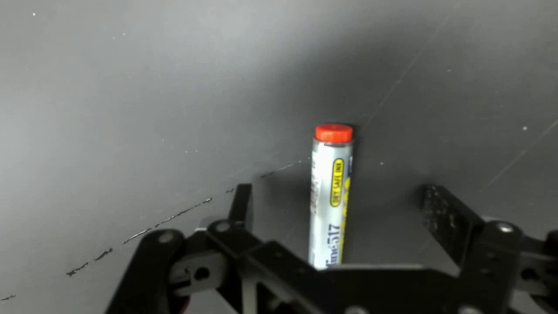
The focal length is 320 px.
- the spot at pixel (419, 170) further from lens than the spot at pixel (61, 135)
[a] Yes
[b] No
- b
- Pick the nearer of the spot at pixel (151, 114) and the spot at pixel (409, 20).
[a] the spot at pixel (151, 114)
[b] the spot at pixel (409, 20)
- b
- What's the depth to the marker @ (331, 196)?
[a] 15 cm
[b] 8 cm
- a
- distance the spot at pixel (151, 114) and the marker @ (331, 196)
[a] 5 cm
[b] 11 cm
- b
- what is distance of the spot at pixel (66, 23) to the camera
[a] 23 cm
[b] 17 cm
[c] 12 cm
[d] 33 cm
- b
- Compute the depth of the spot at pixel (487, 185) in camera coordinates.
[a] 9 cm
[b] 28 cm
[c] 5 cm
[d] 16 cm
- d
